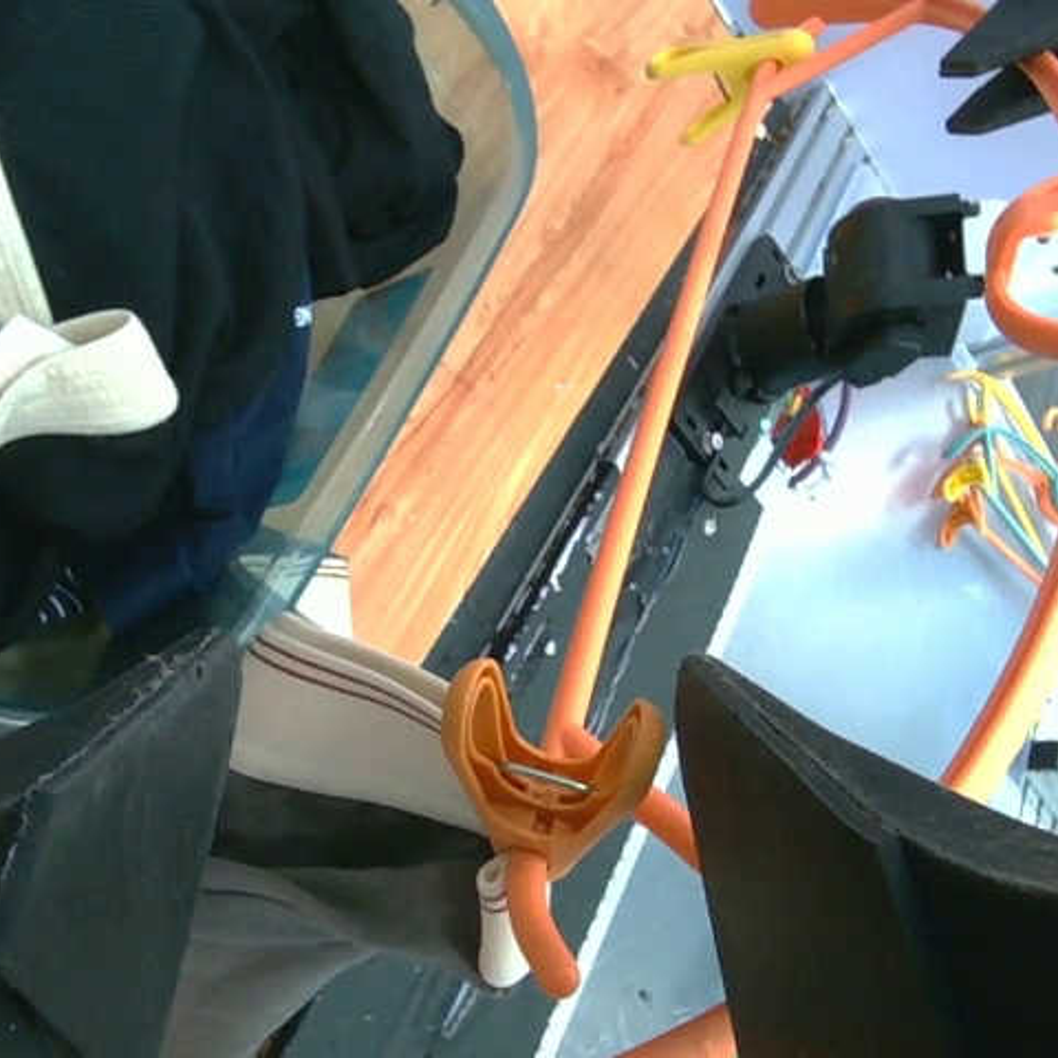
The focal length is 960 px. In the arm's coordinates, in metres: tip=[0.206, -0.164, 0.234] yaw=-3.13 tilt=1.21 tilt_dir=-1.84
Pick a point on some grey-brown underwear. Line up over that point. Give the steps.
Grey-brown underwear: at (355, 728)
Spot straight below the gripper: (268, 685)
Error right in the picture ≈ 0.014 m
Error up in the picture ≈ -0.009 m
Picture right, in the arm's axes = (cos(yaw), sin(yaw)) = (cos(-3.13), sin(-3.13)) = (-1.000, -0.012)
Picture up, in the arm's axes = (-sin(yaw), cos(yaw)) = (0.012, -1.000)
Move = error right × picture right + error up × picture up = 0.014 × (-1.000, -0.012) + (-0.009) × (0.012, -1.000) = (-0.014, 0.009) m
Target = tip + move = (0.206, -0.164) + (-0.014, 0.009) = (0.192, -0.155) m
Length of the move = √((-0.014)² + 0.009²) = 0.017 m
Lined up to begin with (within 0.02 m)? 0.017 < 0.02, so yes
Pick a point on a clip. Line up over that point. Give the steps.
Clip: at (547, 776)
Spot straight below the gripper: (268, 685)
Error right in the picture ≈ 0.019 m
Error up in the picture ≈ -0.018 m
Picture right, in the arm's axes = (cos(yaw), sin(yaw)) = (cos(-3.13), sin(-3.13)) = (-1.000, -0.012)
Picture up, in the arm's axes = (-sin(yaw), cos(yaw)) = (0.012, -1.000)
Move = error right × picture right + error up × picture up = 0.019 × (-1.000, -0.012) + (-0.018) × (0.012, -1.000) = (-0.019, 0.018) m
Target = tip + move = (0.206, -0.164) + (-0.019, 0.018) = (0.187, -0.146) m
Length of the move = √((-0.019)² + 0.018²) = 0.026 m
Lined up to begin with (within 0.02 m)? 0.026 ≥ 0.02, so no
